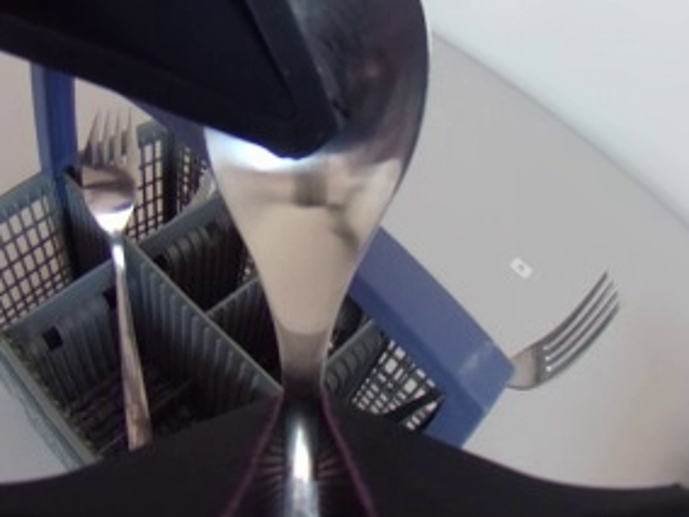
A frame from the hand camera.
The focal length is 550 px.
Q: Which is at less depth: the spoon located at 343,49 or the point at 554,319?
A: spoon located at 343,49
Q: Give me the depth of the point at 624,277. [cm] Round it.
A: 48
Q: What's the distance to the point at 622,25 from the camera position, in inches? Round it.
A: 21
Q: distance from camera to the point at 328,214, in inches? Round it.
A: 3
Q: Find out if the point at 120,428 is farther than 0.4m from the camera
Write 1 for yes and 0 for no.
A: 0
